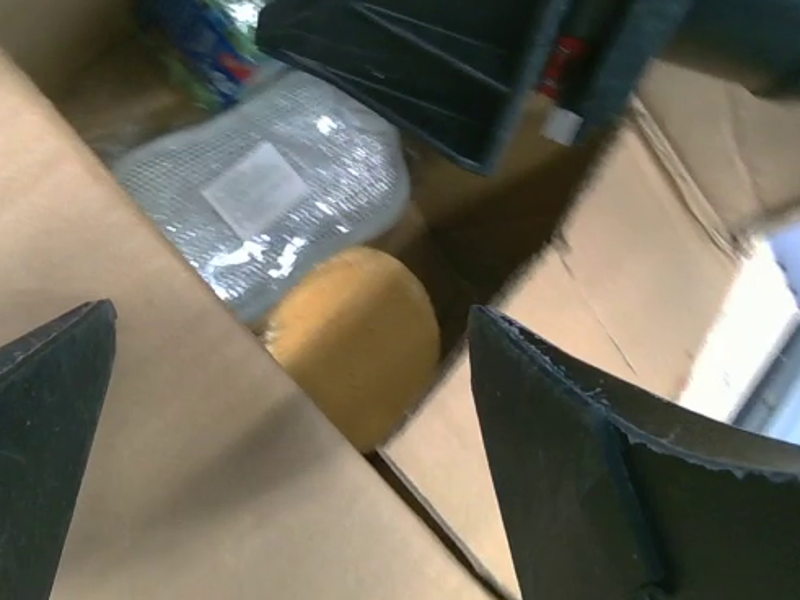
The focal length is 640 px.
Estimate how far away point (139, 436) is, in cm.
14.9
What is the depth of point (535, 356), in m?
0.107
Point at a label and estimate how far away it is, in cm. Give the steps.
Location: (259, 188)
Edges: (224, 218), (288, 165)
Apparent span = sqrt((288 - 224)^2 + (218 - 165)^2) = 83 px
Real span: about 3.8 cm
Distance from the camera = focal length * real span / apparent span = 640 * 3.8 / 83 = 29.3 cm
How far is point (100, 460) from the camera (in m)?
0.145
